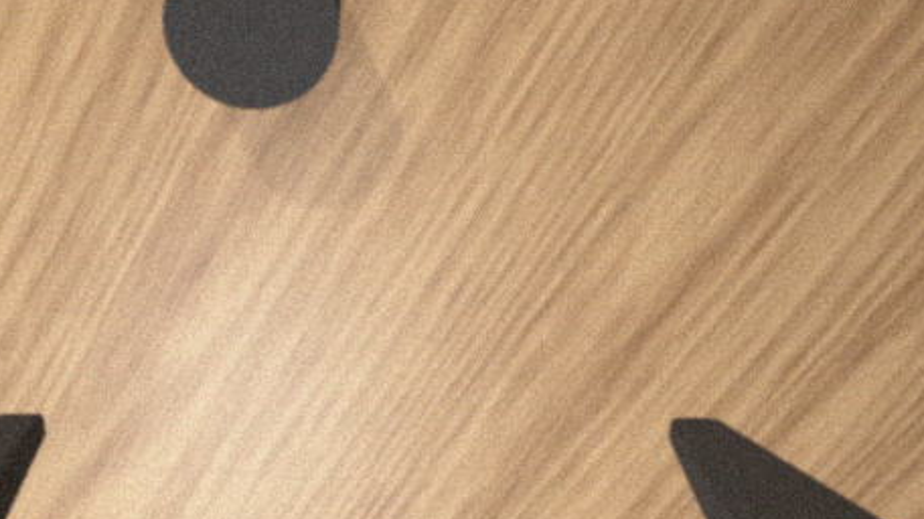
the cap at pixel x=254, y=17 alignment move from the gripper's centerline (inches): left: 1.0, up: 1.3
